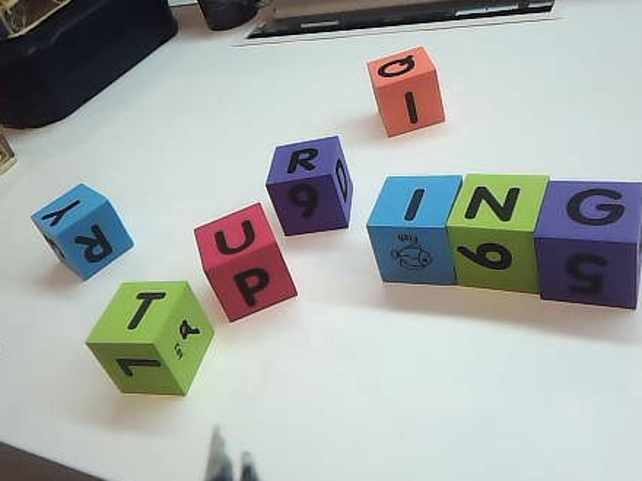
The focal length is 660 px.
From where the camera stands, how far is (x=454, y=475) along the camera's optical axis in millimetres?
332

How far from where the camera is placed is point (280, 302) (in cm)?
45.9

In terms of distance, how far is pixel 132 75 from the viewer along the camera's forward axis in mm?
867

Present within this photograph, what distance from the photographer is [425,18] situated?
744 millimetres

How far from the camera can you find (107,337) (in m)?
0.40

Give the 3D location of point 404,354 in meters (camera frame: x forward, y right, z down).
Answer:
(0.395, 0.049, 0.067)

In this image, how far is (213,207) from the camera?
0.57 metres

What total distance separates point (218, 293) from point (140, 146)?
316 mm

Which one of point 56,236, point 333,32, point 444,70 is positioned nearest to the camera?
point 56,236

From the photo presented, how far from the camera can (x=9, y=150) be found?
2.456 feet

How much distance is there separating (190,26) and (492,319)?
717 millimetres

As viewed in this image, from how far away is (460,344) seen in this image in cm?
39.0

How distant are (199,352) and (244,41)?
0.53 m

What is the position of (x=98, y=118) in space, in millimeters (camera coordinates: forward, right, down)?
(788, -269, -147)

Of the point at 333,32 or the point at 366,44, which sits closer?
the point at 366,44

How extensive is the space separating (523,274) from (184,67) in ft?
1.90

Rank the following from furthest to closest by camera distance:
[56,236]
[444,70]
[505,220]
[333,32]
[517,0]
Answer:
[333,32] → [517,0] → [444,70] → [56,236] → [505,220]

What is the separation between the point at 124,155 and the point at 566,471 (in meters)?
0.53

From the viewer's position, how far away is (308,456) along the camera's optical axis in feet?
1.19

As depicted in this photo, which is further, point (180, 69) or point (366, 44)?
point (180, 69)

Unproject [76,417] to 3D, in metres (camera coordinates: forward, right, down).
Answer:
(0.428, -0.158, 0.114)

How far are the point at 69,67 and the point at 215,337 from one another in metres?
0.51

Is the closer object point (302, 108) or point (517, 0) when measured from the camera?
point (302, 108)
